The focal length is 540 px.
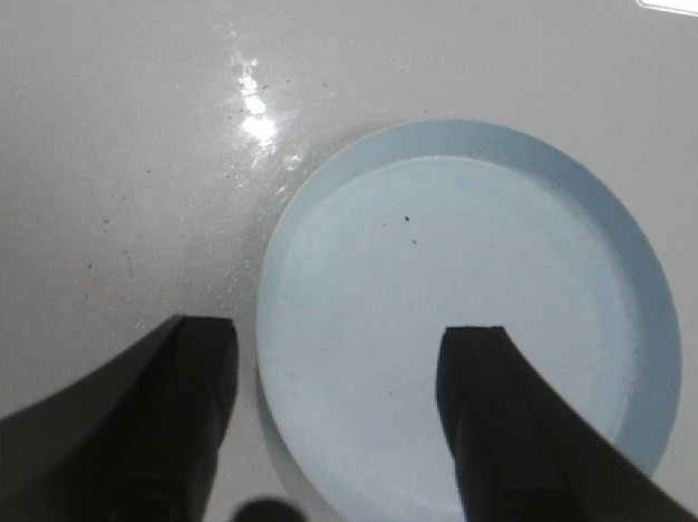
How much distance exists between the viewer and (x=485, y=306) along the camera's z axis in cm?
25.7

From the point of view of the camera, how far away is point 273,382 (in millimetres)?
235

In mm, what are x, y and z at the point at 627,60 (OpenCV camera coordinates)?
(160, -116, 311)

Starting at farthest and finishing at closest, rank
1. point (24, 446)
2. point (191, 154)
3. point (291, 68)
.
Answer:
point (291, 68) → point (191, 154) → point (24, 446)

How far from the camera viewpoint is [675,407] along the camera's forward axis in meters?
0.240

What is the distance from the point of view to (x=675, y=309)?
250 mm

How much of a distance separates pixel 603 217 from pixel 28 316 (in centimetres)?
26.6

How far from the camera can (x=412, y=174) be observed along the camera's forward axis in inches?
10.68

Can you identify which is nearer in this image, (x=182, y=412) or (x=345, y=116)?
(x=182, y=412)

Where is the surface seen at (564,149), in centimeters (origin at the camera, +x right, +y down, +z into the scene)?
(11.4, -6.0, 28.8)

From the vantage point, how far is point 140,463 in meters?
0.076

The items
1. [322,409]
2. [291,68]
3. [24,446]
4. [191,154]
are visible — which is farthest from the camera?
[291,68]

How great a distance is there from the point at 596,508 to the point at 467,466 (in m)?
0.024

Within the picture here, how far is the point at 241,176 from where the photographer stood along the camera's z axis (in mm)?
259

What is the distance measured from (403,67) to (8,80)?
7.68 inches

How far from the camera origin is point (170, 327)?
0.106m

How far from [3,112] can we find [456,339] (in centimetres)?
24.7

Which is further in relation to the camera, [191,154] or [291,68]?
[291,68]

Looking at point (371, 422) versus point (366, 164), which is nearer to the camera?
point (371, 422)

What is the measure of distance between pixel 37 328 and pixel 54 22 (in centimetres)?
15.4

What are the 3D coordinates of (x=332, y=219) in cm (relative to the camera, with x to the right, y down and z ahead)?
(-0.8, -2.0, 25.9)

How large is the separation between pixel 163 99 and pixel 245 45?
0.052 metres

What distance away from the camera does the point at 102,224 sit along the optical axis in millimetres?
243
